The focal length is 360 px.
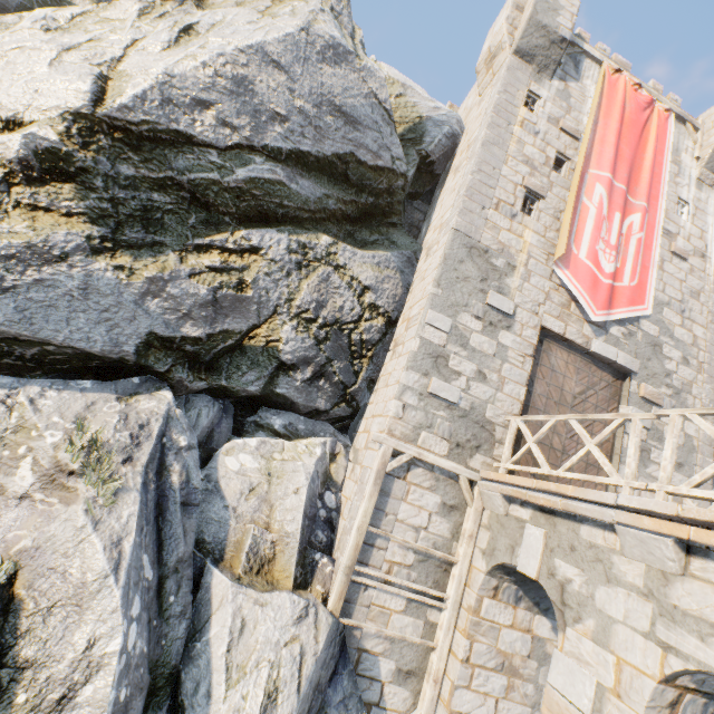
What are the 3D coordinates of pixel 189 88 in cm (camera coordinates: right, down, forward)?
(-325, -519, 691)

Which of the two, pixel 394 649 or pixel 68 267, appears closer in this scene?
pixel 68 267

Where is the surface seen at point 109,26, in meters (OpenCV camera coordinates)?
(-5.83, -7.81, 8.43)

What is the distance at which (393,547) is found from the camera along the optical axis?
6.92 m

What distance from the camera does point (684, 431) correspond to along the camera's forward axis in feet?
31.4

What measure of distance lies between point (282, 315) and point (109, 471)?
171 inches

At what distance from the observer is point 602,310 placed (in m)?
9.29

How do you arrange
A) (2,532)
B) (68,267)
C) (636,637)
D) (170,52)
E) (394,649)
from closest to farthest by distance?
(636,637), (2,532), (68,267), (394,649), (170,52)

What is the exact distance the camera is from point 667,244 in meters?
10.9

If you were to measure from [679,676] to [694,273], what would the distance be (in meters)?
11.6

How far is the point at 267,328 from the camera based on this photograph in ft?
26.2

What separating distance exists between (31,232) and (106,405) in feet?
9.65

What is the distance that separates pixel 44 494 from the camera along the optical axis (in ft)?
15.6

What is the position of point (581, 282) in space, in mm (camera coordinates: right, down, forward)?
(5854, -1932, 9297)

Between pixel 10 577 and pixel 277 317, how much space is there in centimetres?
566

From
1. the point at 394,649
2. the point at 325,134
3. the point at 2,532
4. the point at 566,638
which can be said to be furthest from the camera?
the point at 325,134

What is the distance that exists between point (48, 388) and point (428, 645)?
8.09 m

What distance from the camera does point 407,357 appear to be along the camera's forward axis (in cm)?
786

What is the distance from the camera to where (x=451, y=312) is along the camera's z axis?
8.30m

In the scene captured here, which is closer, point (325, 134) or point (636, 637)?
point (636, 637)

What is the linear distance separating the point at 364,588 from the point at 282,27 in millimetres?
12360

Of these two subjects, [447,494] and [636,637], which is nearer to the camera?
[636,637]

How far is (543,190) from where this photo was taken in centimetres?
977
